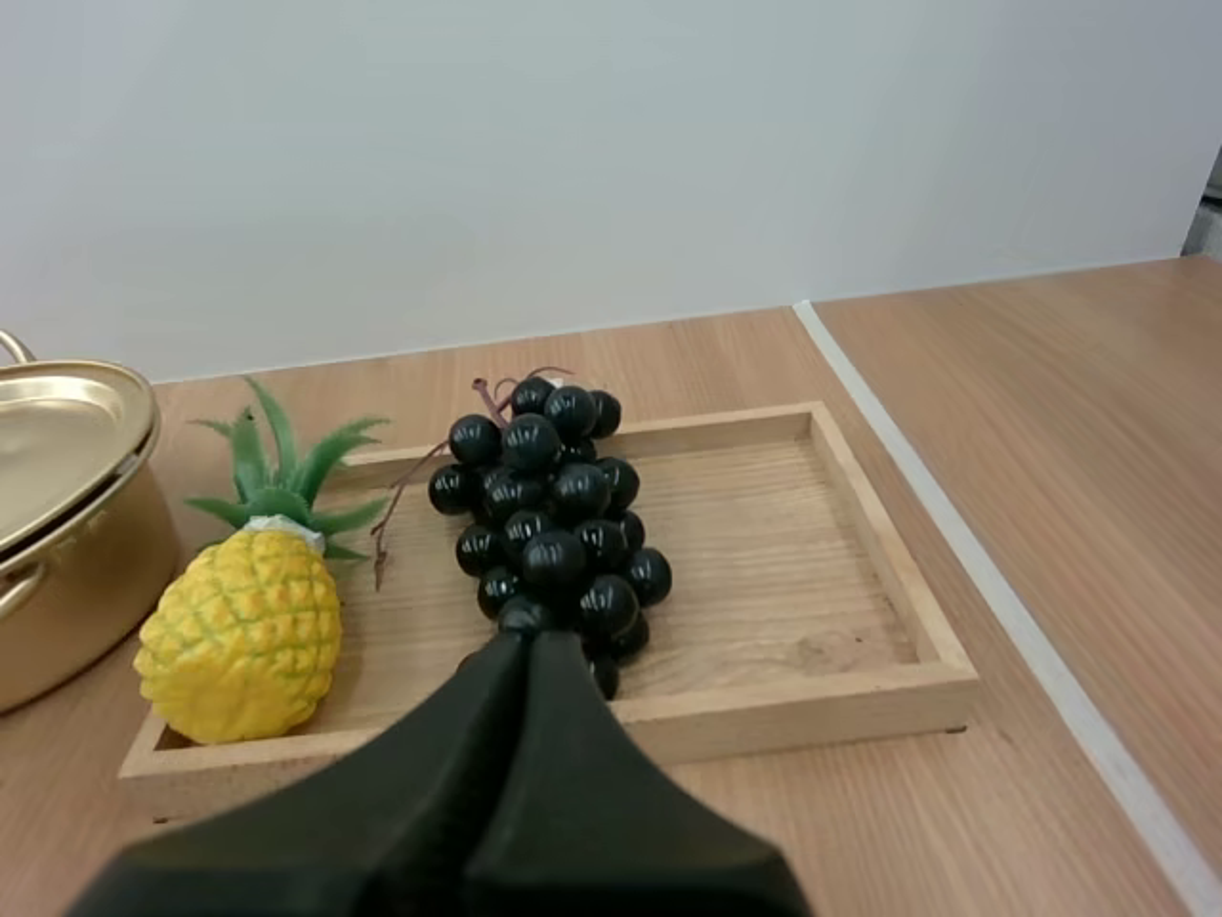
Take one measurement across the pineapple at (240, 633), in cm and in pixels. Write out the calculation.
Actual size ≈ 10.9 cm
Endpoints: (209, 741), (295, 452)
Size in pixels = √((295 - 209)² + (741 - 452)²) = 302 px
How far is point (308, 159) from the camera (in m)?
0.41
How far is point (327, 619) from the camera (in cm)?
24.0
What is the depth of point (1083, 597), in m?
0.27
